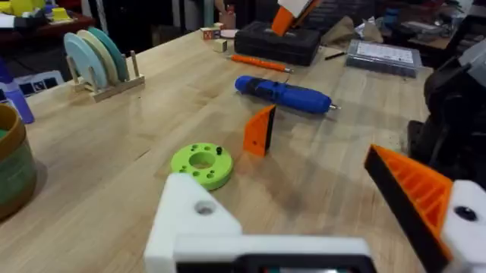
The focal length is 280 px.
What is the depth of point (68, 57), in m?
0.56
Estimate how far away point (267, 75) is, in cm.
71.9
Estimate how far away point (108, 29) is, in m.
2.67
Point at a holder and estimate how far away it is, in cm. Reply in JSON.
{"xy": [100, 94], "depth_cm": 55.9}
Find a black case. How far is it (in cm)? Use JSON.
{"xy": [292, 48], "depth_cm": 76.6}
